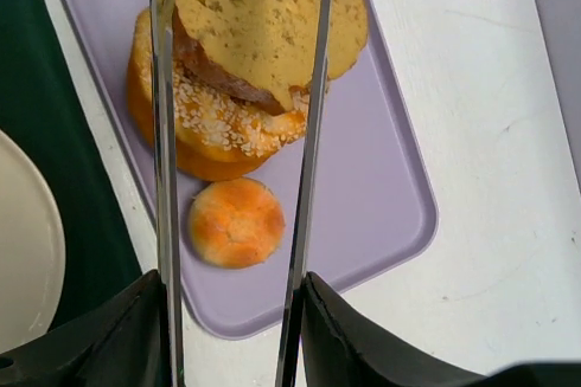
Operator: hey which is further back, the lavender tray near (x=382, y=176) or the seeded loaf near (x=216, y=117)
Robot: the lavender tray
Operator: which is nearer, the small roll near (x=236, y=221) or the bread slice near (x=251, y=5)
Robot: the bread slice
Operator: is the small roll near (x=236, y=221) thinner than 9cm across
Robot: yes
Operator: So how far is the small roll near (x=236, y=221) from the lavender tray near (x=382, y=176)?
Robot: 14.5cm
